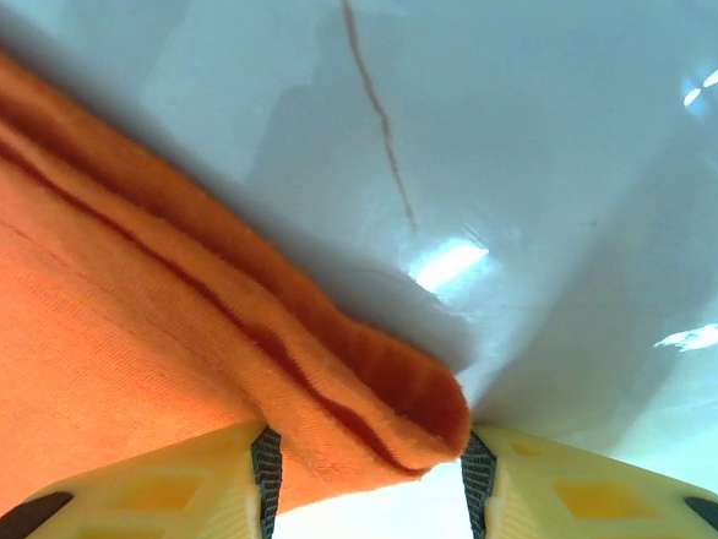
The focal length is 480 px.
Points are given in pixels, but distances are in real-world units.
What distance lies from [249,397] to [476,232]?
0.05 m

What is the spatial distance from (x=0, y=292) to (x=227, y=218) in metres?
0.05

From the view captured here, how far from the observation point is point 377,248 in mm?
66

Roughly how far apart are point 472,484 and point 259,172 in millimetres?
69

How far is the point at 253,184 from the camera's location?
63mm

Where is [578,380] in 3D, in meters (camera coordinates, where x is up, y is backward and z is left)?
(-0.017, -0.074, -0.034)

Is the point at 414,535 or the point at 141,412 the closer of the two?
the point at 141,412

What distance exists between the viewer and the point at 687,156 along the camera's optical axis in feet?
0.16

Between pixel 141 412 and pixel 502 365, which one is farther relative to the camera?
pixel 141 412

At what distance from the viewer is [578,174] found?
0.05 metres

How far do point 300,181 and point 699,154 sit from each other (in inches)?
1.75

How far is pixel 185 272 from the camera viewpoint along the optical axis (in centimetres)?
7.4

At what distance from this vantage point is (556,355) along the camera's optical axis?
0.07 metres

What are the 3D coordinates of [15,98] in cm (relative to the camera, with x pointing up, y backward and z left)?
(2.2, -6.2, 4.4)

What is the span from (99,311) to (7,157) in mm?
28

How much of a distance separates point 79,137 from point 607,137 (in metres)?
0.06

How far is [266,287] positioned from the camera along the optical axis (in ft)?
0.24

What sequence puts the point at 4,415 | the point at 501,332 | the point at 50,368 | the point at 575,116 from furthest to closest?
1. the point at 4,415
2. the point at 50,368
3. the point at 501,332
4. the point at 575,116

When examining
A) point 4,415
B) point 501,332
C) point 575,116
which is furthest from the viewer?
point 4,415

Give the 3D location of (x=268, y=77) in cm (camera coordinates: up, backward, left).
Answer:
(2.1, -5.4, 1.0)

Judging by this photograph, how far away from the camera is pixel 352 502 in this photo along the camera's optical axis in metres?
0.12

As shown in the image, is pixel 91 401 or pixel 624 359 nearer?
pixel 624 359

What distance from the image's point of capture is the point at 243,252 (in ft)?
0.23
